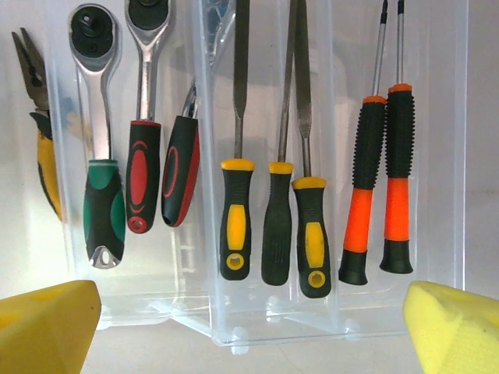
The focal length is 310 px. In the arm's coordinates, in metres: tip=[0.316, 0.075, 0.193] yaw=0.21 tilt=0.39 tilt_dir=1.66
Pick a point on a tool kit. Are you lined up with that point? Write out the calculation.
Tool kit: pixel (248, 210)
Going straight down, the gripper lands at: (245, 246)
Error right in the picture ≈ 0.002 m
Error up in the picture ≈ 0.017 m
Picture right, in the arm's axes = (cos(yaw), sin(yaw)) = (cos(0.21), sin(0.21)) = (0.978, 0.208)
Picture up, in the arm's axes = (-sin(yaw), cos(yaw)) = (-0.208, 0.978)
Move = error right × picture right + error up × picture up = 0.002 × (0.978, 0.208) + 0.017 × (-0.208, 0.978) = (-0.002, 0.017) m
Goal = tip + move = (0.316, 0.075) + (-0.002, 0.017) = (0.314, 0.092) m
Distance to move = √((-0.002)² + 0.017²) = 0.017 m
Lined up (within 0.02 m)? 0.017 < 0.02, so yes
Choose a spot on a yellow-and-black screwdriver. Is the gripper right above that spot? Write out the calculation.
Yellow-and-black screwdriver: pixel (314, 266)
Going straight down, the gripper lands at: (245, 246)
Error right in the picture ≈ 0.034 m
Error up in the picture ≈ -0.011 m
Picture right, in the arm's axes = (cos(yaw), sin(yaw)) = (cos(0.21), sin(0.21)) = (0.978, 0.208)
Picture up, in the arm's axes = (-sin(yaw), cos(yaw)) = (-0.208, 0.978)
Move = error right × picture right + error up × picture up = 0.034 × (0.978, 0.208) + (-0.011) × (-0.208, 0.978) = (0.036, -0.004) m
Goal = tip + move = (0.316, 0.075) + (0.036, -0.004) = (0.352, 0.071) m
Distance to move = √(0.036² + (-0.004)²) = 0.036 m
Lined up (within 0.02 m)? 0.036 ≥ 0.02, so no
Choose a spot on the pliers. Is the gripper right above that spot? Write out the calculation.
Pliers: pixel (30, 58)
Going straight down, the gripper lands at: (245, 246)
Error right in the picture ≈ -0.176 m
Error up in the picture ≈ 0.126 m
Picture right, in the arm's axes = (cos(yaw), sin(yaw)) = (cos(0.21), sin(0.21)) = (0.978, 0.208)
Picture up, in the arm's axes = (-sin(yaw), cos(yaw)) = (-0.208, 0.978)
Move = error right × picture right + error up × picture up = -0.176 × (0.978, 0.208) + 0.126 × (-0.208, 0.978) = (-0.198, 0.087) m
Goal = tip + move = (0.316, 0.075) + (-0.198, 0.087) = (0.118, 0.162) m
Distance to move = √((-0.198)² + 0.087²) = 0.216 m
Lined up (within 0.02 m)? 0.216 ≥ 0.02, so no
